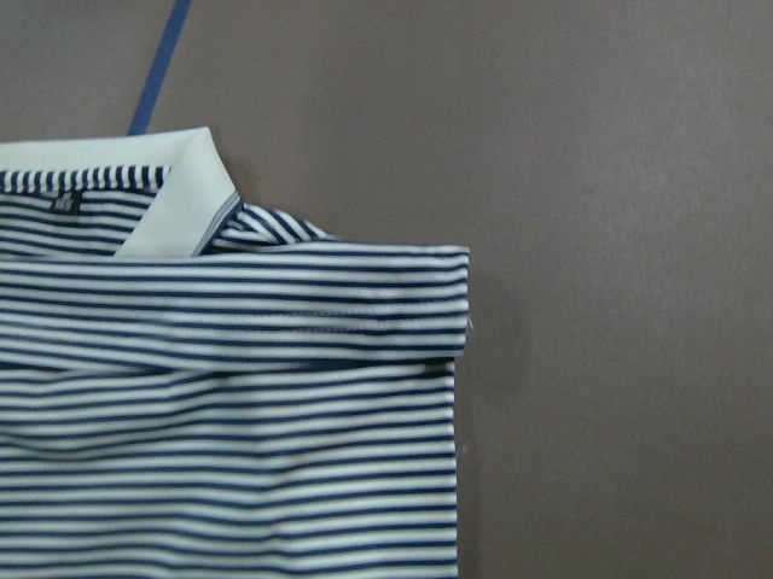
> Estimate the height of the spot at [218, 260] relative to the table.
1.5 centimeters
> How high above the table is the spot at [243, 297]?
1.5 centimeters
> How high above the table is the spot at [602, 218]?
0.0 centimeters
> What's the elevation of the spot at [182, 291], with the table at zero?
1.5 centimeters
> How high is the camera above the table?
22.9 centimeters
